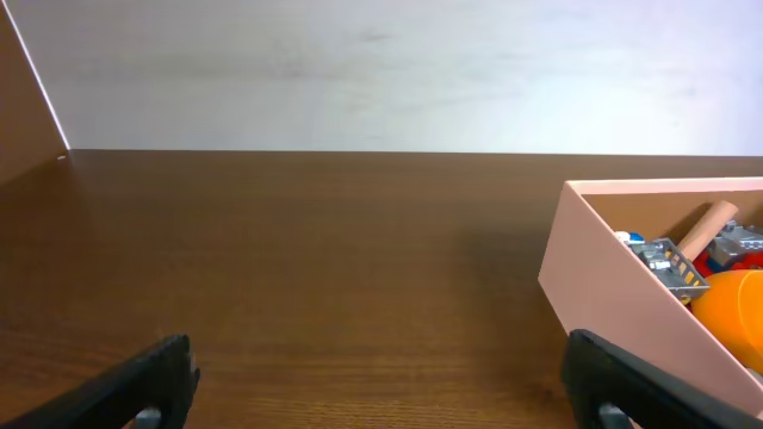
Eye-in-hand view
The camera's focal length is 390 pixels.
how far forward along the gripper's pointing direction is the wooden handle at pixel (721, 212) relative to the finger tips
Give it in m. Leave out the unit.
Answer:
0.202
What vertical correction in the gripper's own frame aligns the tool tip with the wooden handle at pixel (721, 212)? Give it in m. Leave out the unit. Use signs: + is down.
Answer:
0.058
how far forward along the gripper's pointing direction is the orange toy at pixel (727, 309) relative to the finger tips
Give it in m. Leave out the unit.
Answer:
0.104
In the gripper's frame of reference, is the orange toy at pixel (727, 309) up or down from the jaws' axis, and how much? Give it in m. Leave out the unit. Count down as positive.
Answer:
0.073
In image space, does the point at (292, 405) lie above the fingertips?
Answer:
Nope.
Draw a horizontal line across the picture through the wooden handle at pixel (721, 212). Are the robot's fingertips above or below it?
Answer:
Below.
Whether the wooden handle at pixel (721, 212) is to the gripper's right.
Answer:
Yep.
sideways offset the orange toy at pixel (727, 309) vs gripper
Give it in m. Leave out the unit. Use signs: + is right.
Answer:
0.199
